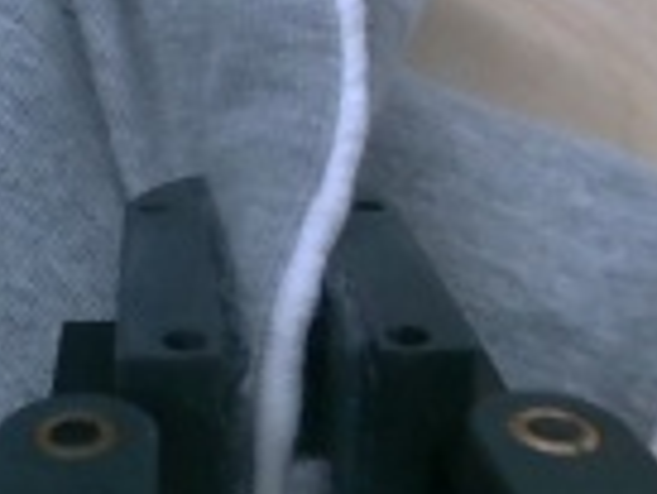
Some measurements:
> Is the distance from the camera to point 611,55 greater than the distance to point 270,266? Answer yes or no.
Yes
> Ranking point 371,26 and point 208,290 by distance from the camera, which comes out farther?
point 371,26
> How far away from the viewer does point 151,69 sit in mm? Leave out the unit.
116
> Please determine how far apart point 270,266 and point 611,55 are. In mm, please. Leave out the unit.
85
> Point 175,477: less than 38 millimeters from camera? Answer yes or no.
No
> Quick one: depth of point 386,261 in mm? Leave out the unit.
90
